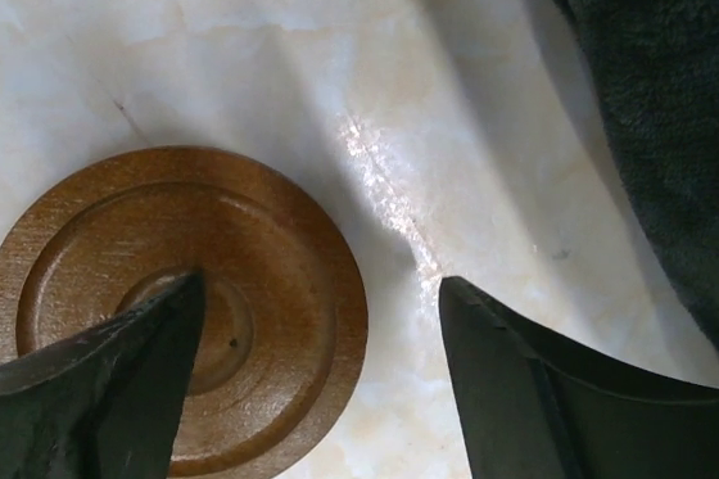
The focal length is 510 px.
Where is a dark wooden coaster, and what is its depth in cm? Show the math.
Pixel: (116, 242)
Edges: (38, 199), (334, 422)
Span in pixels = sqrt((334 - 38)**2 + (422 - 199)**2) = 371 px
Real span ~ 11.3 cm
Distance from the camera = focal length * real span / span in pixels = 510 * 11.3 / 371 = 15.5 cm
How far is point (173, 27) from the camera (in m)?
0.14
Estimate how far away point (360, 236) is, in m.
0.16
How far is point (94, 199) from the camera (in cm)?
14.3
